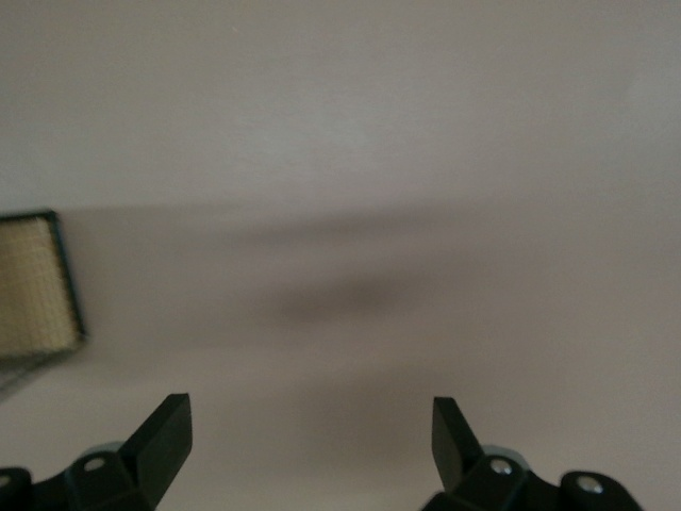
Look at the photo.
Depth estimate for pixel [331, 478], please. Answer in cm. 53.5 centimetres
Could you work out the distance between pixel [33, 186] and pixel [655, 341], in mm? 766 millimetres
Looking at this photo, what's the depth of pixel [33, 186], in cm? 45.5 centimetres
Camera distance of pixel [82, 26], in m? 0.428 metres
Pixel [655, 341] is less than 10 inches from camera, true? no
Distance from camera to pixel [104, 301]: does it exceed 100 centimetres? no
